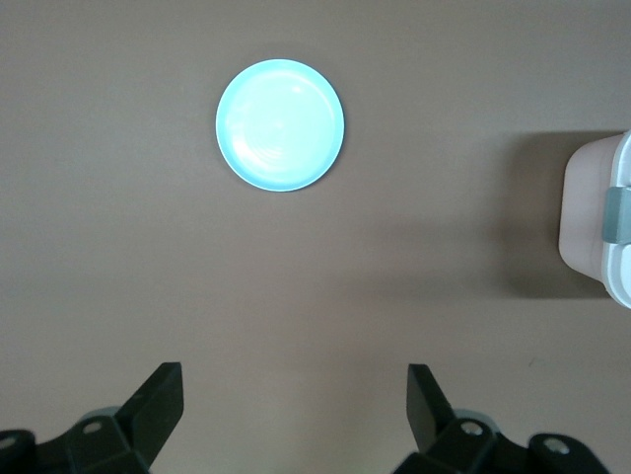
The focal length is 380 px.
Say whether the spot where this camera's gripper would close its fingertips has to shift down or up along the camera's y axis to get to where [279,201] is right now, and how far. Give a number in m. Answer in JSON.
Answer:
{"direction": "up", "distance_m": 0.122}

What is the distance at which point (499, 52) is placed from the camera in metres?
0.55

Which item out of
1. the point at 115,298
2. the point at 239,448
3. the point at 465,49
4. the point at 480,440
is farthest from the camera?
the point at 239,448

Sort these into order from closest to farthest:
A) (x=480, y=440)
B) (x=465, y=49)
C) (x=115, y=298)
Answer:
(x=480, y=440) → (x=465, y=49) → (x=115, y=298)

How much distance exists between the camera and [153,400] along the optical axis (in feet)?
0.41

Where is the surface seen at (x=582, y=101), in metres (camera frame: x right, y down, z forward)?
(0.391, -0.208, 0.562)

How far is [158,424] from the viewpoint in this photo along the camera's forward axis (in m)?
0.13

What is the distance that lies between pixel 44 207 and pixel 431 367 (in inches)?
26.16

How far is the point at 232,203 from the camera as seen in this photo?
58.7cm

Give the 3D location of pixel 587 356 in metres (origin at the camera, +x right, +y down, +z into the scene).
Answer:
(0.442, 0.190, 0.623)

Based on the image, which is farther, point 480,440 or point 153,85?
point 153,85

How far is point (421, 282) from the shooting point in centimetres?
60.5

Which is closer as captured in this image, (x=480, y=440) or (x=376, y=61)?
(x=480, y=440)

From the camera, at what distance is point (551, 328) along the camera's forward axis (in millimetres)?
616

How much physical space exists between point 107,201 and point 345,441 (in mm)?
551

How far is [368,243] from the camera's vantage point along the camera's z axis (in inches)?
23.44

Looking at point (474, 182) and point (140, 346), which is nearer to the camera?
point (474, 182)

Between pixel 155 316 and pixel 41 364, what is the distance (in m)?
0.21

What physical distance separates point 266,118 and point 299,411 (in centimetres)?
47.5

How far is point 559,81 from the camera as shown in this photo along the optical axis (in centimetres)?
55.8

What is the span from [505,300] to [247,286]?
411 mm

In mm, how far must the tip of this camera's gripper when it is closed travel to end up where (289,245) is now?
437

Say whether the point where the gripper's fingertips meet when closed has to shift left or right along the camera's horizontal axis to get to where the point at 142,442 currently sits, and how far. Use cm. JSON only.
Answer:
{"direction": "left", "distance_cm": 4.5}

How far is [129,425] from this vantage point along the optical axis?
0.372 ft

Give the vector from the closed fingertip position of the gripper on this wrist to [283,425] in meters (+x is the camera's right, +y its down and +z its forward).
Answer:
(-0.049, 0.248, 0.479)

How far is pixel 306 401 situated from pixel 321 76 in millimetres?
511

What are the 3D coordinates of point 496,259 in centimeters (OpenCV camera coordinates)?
(28.0, 2.8, 59.9)
